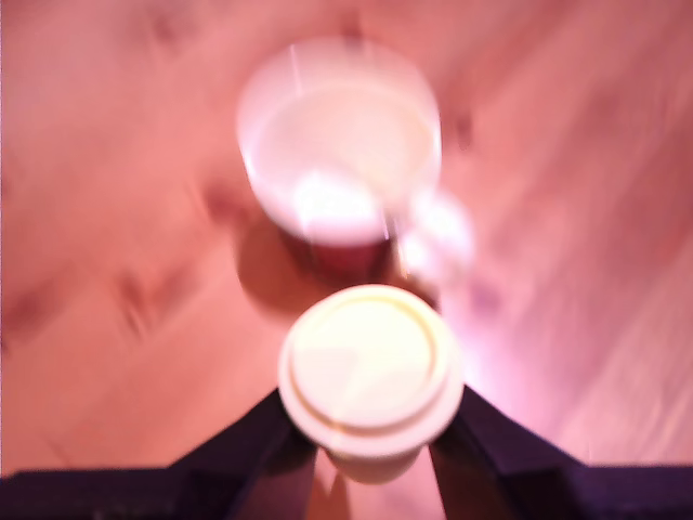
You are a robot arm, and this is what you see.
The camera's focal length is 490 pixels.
How far is the point at <31, 360> from me, looking through this camera? [centimetres] Roughly is fine. Digits only.
25
How far is the point at <330, 93> from me, looking through this camera? [centimetres] Roughly is fine. Digits only.
22
How far is the point at <642, 213> from me, looking through this camera? [centimetres] Roughly is fine. Digits only.
28
How far is the point at <484, 242> from me, looking through this camera? [centimetres] Roughly is fine. Digits only.
27
How far is the point at <52, 163> from me, looking through this camera? [centimetres] Roughly is fine. Digits only.
30
How far is the point at <21, 420> from me, looking through this camera? [centimetres] Roughly is fine. Digits only.
24
